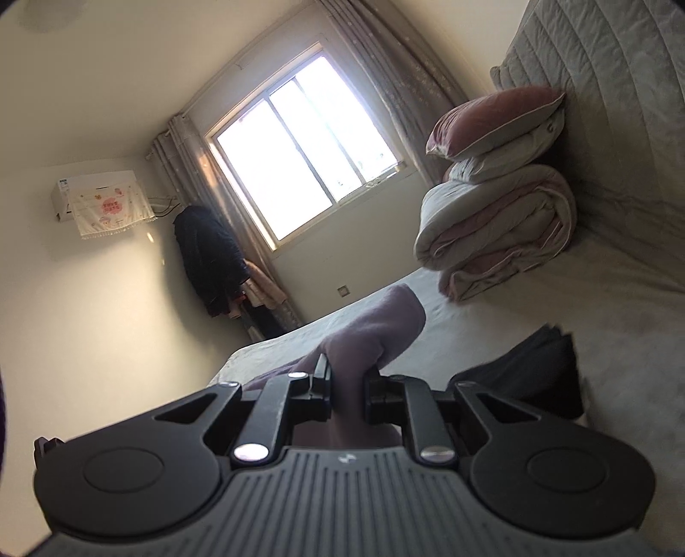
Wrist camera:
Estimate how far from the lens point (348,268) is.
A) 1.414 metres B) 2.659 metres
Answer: B) 2.659 metres
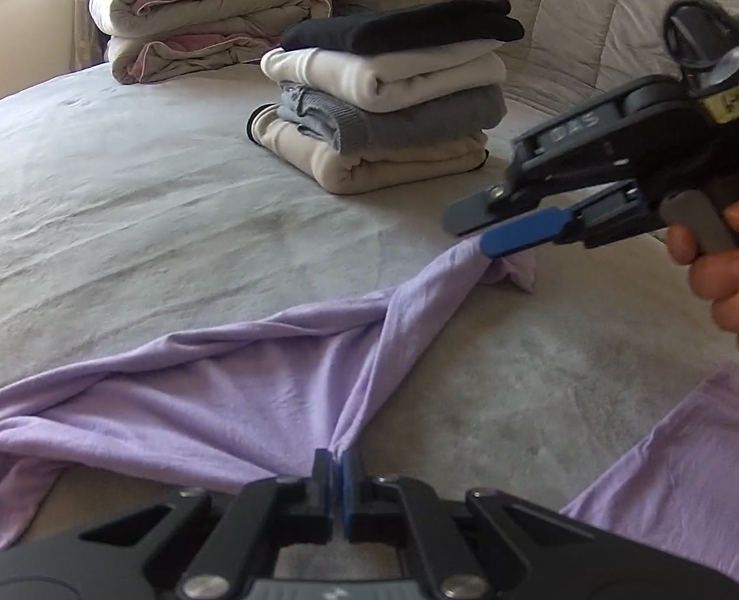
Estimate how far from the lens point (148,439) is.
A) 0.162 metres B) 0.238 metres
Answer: A) 0.162 metres
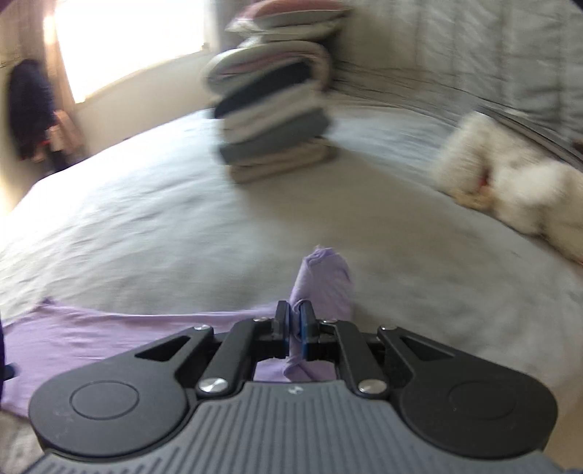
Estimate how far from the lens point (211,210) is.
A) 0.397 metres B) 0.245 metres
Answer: A) 0.397 metres
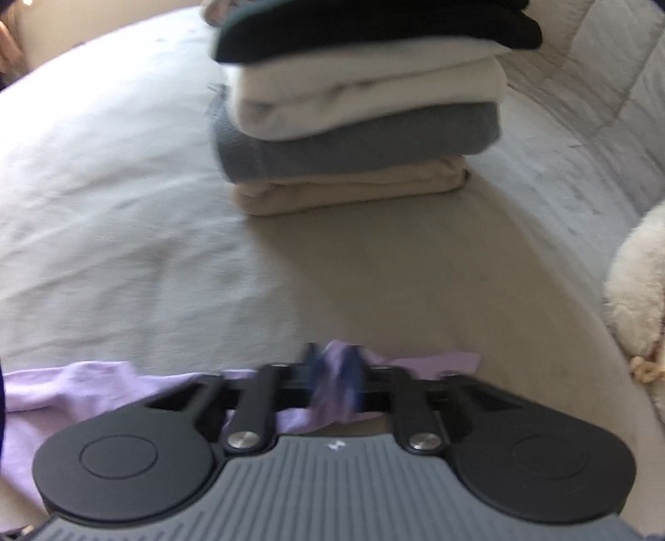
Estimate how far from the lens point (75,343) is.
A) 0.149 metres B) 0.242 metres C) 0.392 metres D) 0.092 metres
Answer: A) 0.149 metres
